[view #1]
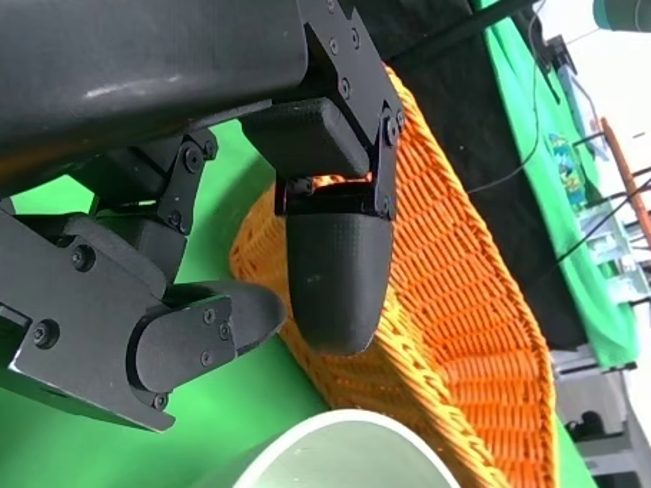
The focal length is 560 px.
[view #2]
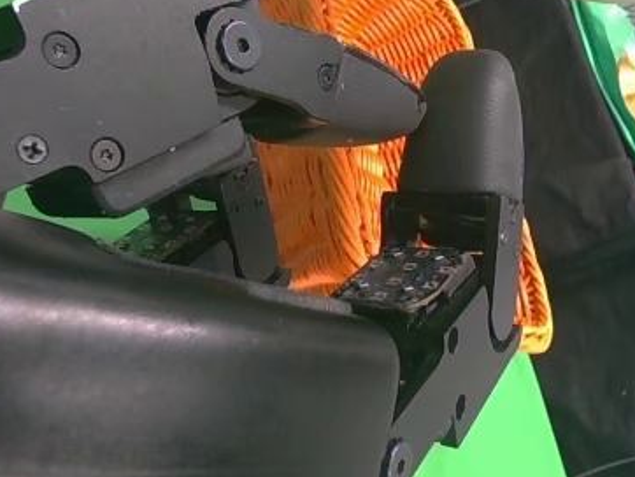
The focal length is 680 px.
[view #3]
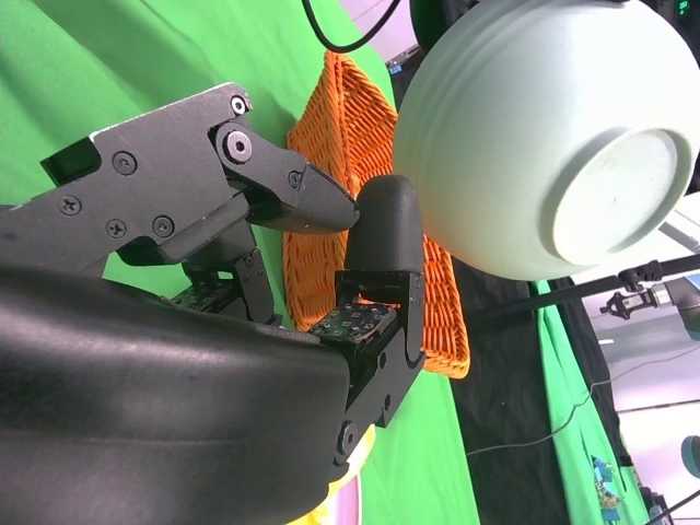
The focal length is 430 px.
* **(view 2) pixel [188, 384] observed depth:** 3.2 inches
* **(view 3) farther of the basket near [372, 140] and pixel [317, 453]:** The basket near [372, 140]
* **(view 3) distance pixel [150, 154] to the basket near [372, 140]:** 16.2 inches
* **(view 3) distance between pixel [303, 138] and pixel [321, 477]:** 13.0 inches
